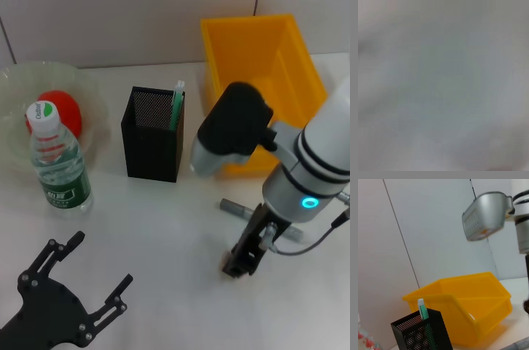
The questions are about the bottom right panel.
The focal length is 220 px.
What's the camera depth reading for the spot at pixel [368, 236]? About 573 millimeters.
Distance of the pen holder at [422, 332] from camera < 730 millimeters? Yep.
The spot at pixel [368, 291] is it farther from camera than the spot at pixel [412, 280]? Nope.
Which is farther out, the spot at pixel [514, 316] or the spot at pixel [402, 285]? The spot at pixel [402, 285].
